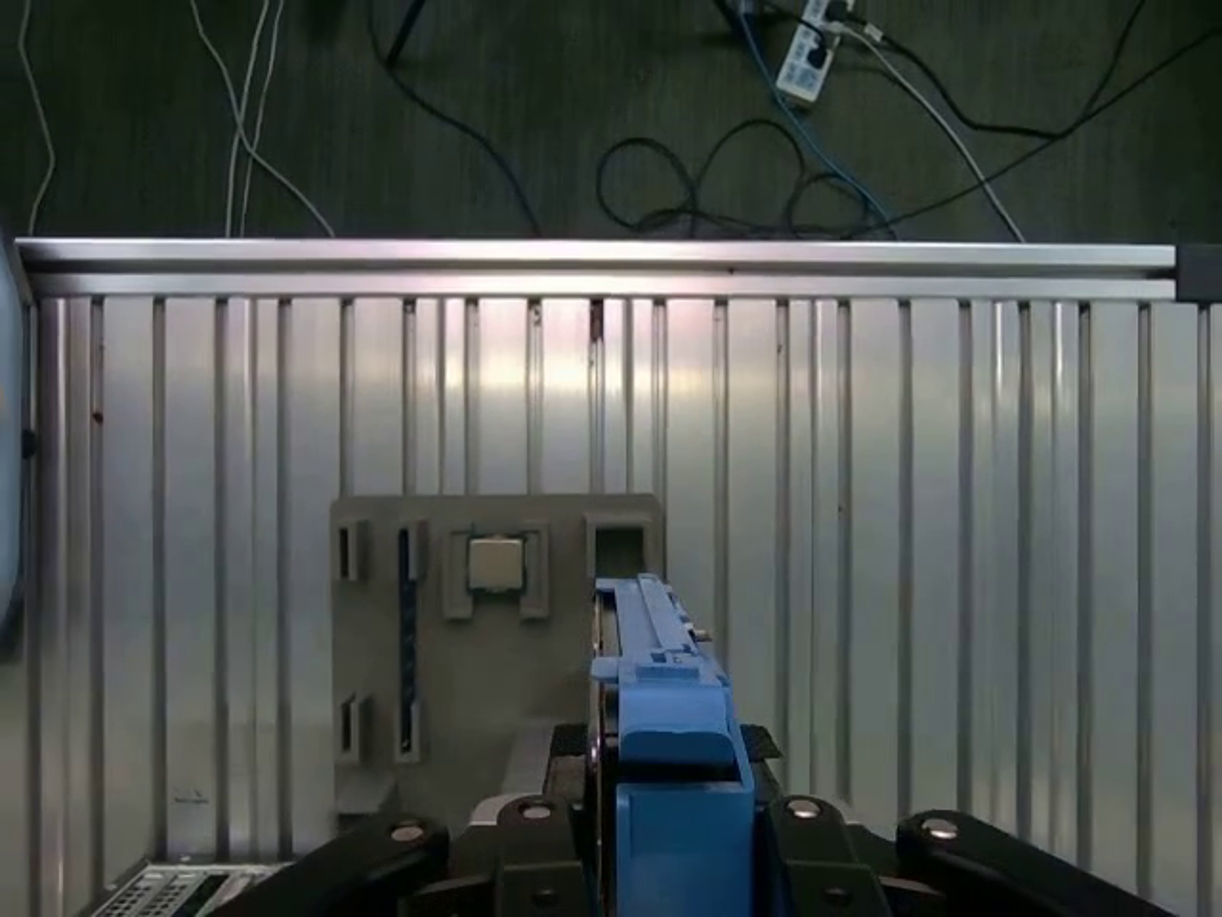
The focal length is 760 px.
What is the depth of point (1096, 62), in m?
1.363
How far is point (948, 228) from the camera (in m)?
1.353
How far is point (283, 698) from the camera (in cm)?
48.3
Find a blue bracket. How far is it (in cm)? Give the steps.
Pixel: (684, 791)
Endpoints: (620, 753), (741, 740)
Apparent span = √((741 - 620)² + (753 - 740)²) = 122 px
Real span ≈ 2.0 cm
Depth = focal length × real span / apparent span = 760 × 2.0 / 122 = 12.5 cm
